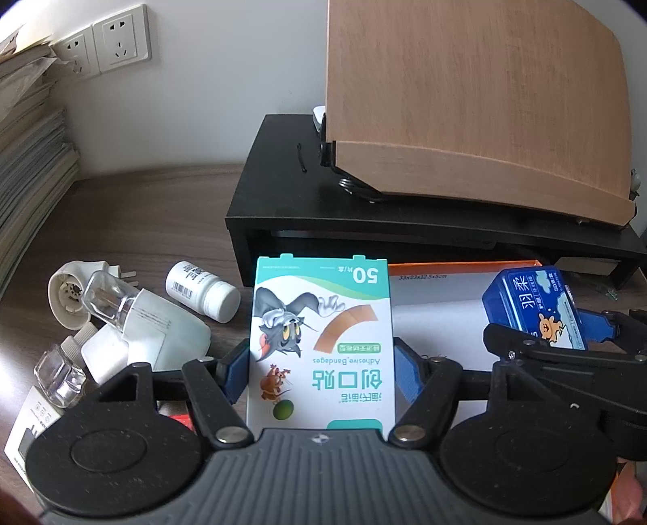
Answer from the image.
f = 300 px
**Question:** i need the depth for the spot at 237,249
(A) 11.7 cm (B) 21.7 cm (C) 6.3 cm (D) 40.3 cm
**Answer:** B

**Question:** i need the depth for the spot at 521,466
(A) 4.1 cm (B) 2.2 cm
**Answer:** A

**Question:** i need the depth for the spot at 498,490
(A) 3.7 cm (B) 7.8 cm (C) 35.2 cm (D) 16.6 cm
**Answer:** A

